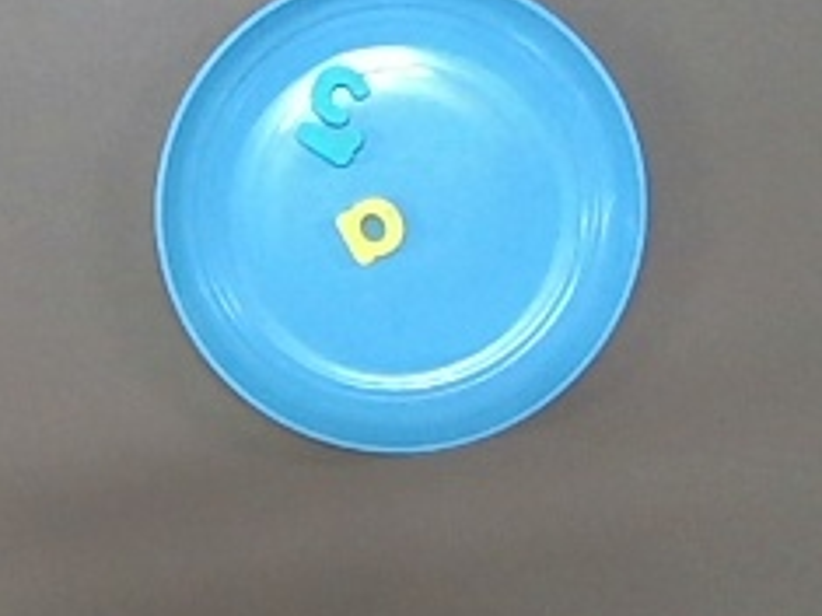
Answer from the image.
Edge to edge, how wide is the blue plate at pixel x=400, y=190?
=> Maybe 19.7 cm.
